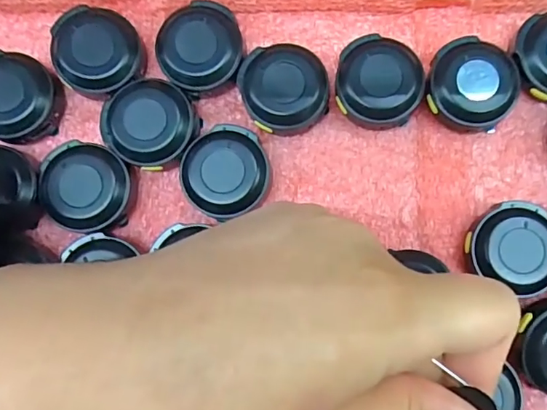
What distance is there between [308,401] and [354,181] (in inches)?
3.66

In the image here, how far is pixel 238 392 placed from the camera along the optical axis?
3.42 inches

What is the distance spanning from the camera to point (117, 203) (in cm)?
16.1

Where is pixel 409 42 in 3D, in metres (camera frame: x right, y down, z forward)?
(0.048, -0.058, 0.169)

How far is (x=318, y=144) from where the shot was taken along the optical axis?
168mm

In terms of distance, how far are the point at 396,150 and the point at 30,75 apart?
12.5 centimetres

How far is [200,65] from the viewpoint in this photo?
163mm

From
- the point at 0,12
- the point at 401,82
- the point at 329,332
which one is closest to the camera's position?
the point at 329,332

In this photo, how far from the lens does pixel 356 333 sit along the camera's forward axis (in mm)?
90

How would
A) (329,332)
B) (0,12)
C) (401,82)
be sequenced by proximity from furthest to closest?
(0,12) → (401,82) → (329,332)

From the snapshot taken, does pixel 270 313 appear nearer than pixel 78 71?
Yes

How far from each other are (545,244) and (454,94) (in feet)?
0.184

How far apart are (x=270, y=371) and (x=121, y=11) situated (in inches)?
5.66

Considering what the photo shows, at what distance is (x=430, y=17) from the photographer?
0.549 feet

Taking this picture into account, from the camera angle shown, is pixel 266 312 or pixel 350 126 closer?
pixel 266 312

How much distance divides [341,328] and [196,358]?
2.7 cm

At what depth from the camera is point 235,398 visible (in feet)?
0.286

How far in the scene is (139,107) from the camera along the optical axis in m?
0.162

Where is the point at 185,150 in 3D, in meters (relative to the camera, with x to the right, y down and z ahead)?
(-0.028, -0.018, 0.160)

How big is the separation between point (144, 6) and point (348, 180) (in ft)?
0.308

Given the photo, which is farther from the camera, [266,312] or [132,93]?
[132,93]

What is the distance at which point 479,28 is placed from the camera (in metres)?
0.167

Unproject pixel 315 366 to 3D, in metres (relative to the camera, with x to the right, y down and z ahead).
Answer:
(0.008, 0.030, 0.088)
